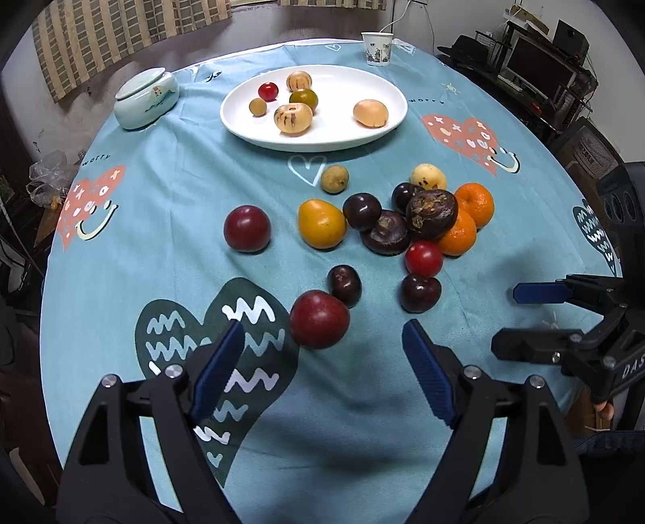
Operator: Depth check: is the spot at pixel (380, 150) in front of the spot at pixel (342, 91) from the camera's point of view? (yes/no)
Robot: Yes.
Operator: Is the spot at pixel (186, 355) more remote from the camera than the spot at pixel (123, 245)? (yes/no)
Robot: No.
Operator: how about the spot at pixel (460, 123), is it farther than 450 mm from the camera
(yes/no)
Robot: No.
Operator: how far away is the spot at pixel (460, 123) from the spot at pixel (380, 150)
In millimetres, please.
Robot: 189 mm.
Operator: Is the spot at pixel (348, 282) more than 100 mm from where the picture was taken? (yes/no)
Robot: Yes.
